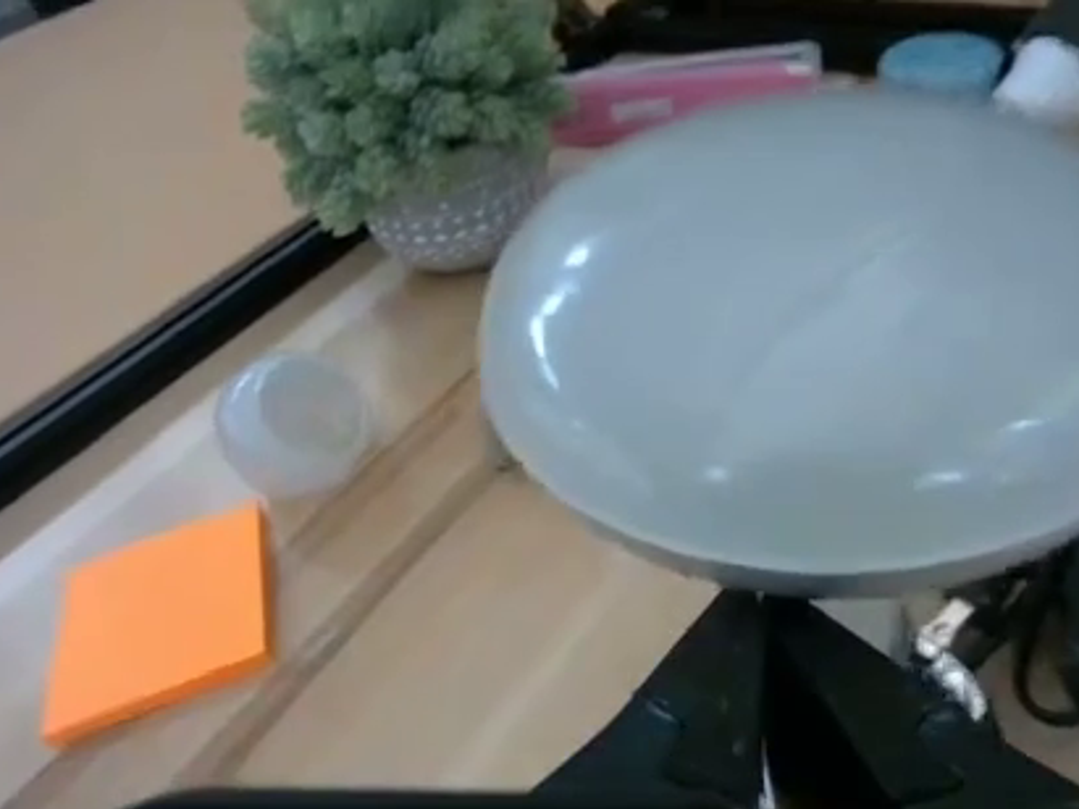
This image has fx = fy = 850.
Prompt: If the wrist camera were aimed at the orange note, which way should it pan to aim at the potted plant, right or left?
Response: right

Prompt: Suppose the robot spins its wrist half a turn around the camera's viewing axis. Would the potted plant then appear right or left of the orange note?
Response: left

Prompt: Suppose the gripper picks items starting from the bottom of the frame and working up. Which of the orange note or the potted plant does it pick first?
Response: the orange note

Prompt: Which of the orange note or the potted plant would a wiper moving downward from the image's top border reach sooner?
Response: the potted plant

